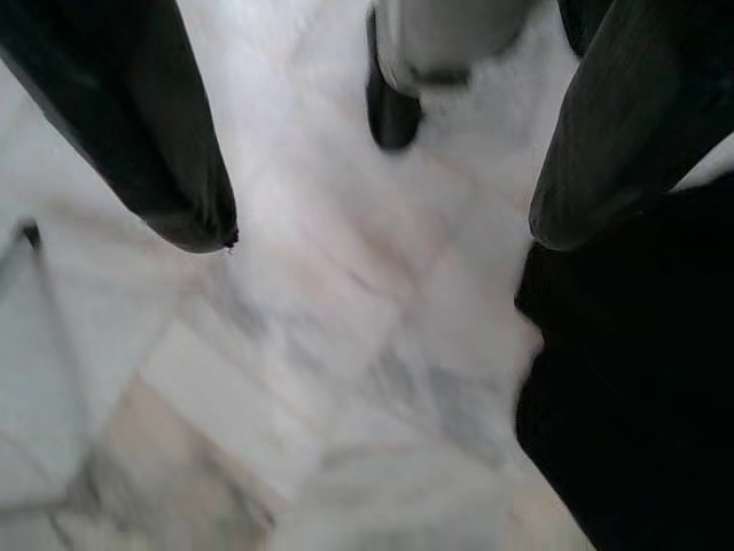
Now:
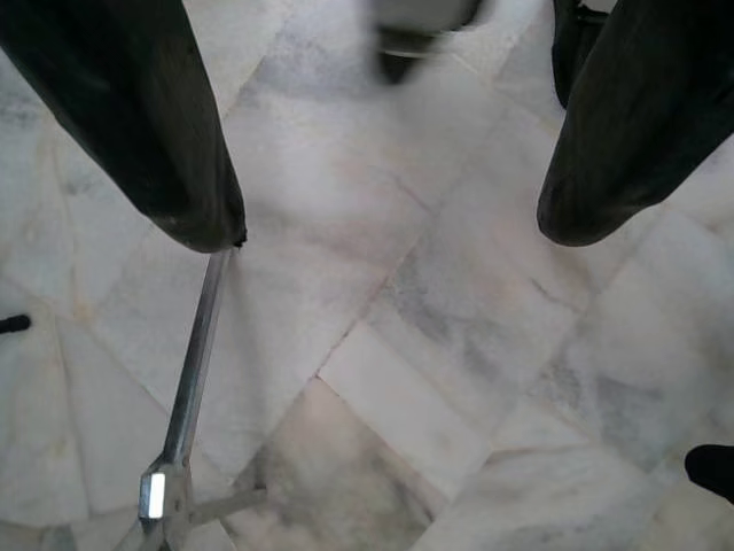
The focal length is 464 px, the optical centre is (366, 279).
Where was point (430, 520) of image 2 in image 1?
[272, 525]
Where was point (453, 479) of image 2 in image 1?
[290, 481]
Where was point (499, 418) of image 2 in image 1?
[330, 416]
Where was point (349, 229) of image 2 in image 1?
hidden
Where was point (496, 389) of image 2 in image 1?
[323, 386]
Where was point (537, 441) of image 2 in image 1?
[374, 439]
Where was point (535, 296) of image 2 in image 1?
[353, 287]
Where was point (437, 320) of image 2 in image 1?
[254, 316]
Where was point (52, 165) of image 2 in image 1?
out of view
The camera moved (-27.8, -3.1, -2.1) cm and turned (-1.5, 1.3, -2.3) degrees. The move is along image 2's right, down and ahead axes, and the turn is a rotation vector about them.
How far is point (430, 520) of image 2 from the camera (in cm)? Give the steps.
Match in image 1: (272, 525)
Lens distortion: small
Corrected for the turn = (272, 525) rotated by (1.5, -1.3, 2.3) degrees = (253, 507)
Shift in x = 253 - 430 = -177 px
Pixels from centre = 253 - 366 = -113 px
Depth = (focal length × move right - pixels from centre × move ahead) / shift = (464 × (-27.8) - (-113) × (-2.1)) / (-177) = (-12899.2 - 237.3) / (-177) = -13136.5 / (-177) = 74.2 cm
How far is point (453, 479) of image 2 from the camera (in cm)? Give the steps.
Match in image 1: (290, 481)
Lens distortion: small
Corrected for the turn = (290, 481) rotated by (1.5, -1.3, 2.3) degrees = (272, 464)
Shift in x = 272 - 453 = -181 px
Pixels from centre = 272 - 366 = -94 px
Depth = (focal length × move right - pixels from centre × move ahead) / shift = (464 × (-27.8) - (-94) × (-2.1)) / (-181) = (-12899.2 - 197.4) / (-181) = -13096.6 / (-181) = 72.4 cm
